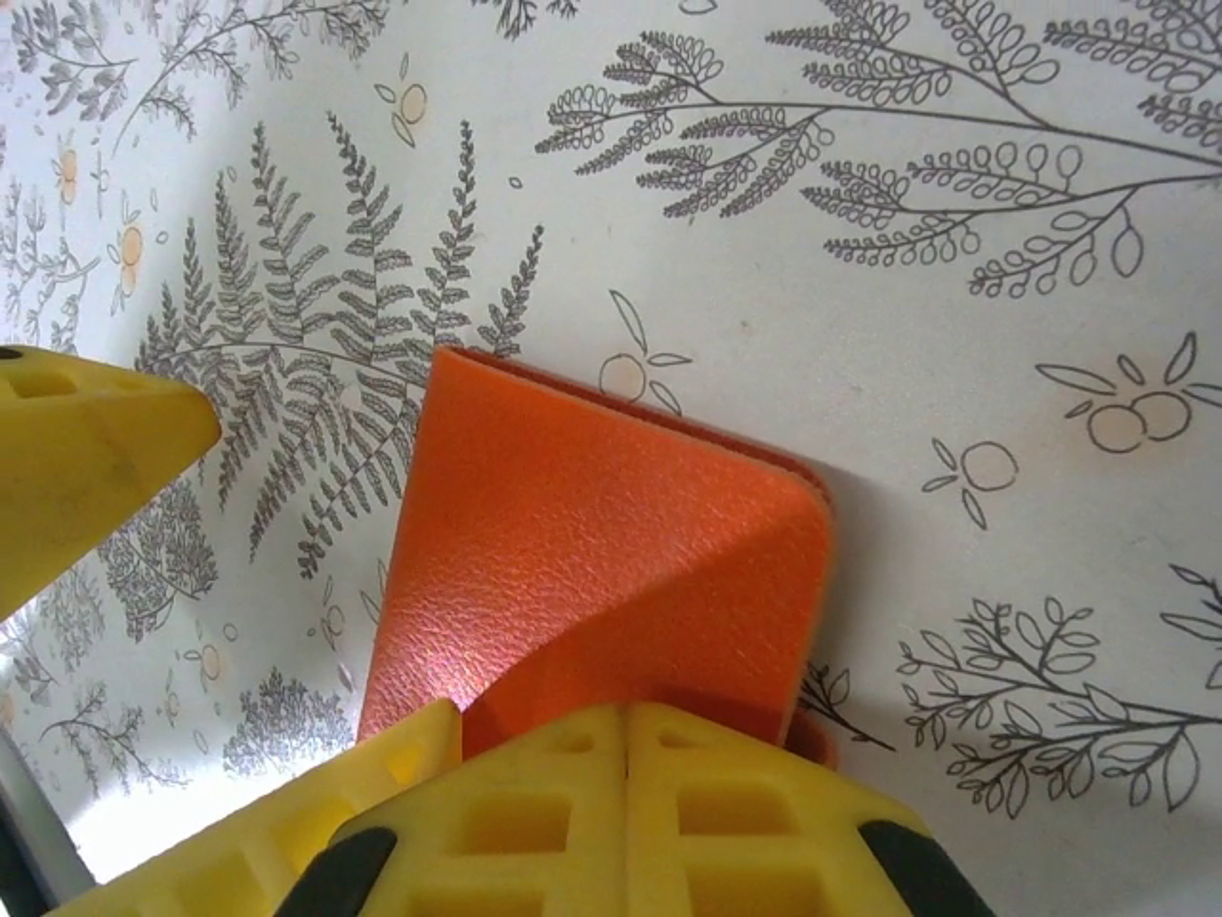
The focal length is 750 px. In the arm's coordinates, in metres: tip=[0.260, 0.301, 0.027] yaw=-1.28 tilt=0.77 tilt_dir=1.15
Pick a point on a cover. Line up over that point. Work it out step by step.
Cover: pixel (573, 554)
Spot straight below the gripper: (693, 708)
Error right in the image ≈ -0.010 m
Error up in the image ≈ 0.023 m
Image right, in the arm's axes = (cos(yaw), sin(yaw)) = (cos(-1.28), sin(-1.28)) = (0.287, -0.958)
Image up, in the arm's axes = (-sin(yaw), cos(yaw)) = (0.958, 0.287)
Move = error right * image right + error up * image up = -0.010 * (0.287, -0.958) + 0.023 * (0.958, 0.287) = (0.019, 0.016) m
Goal = tip + move = (0.260, 0.301) + (0.019, 0.016) = (0.279, 0.317) m
Length of the move = sqrt(0.019^2 + 0.016^2) = 0.025 m
Lined up already (within 0.02 m)? 0.025 >= 0.02, so no
